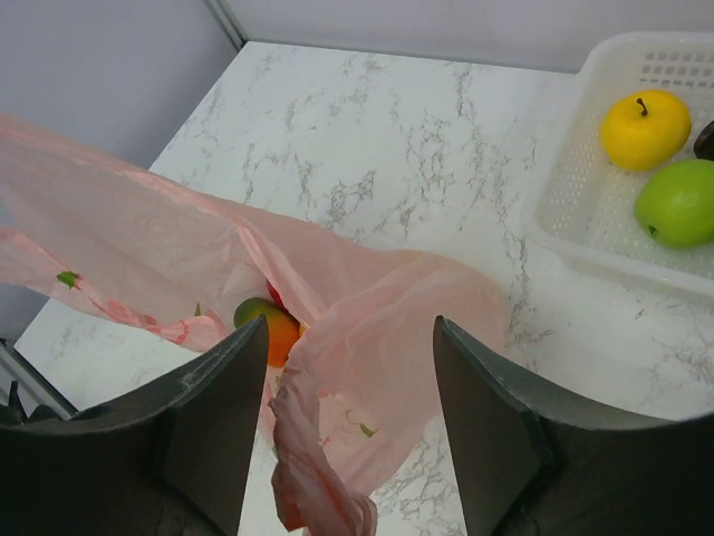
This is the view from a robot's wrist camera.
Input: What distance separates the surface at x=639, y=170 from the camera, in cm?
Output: 46 cm.
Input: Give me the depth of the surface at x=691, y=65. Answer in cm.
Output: 43 cm.
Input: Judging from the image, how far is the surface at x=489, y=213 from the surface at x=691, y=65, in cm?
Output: 24 cm.
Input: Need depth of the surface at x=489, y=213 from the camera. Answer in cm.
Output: 52 cm.
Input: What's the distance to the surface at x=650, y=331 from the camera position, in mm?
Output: 409 mm.
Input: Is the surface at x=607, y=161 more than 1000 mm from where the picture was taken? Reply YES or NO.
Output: NO.
